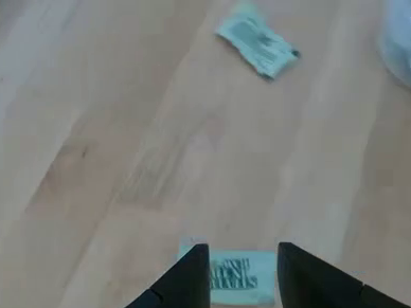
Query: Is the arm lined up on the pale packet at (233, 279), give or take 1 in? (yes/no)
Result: no
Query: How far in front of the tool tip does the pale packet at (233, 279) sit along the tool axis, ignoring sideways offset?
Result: 6.5 cm
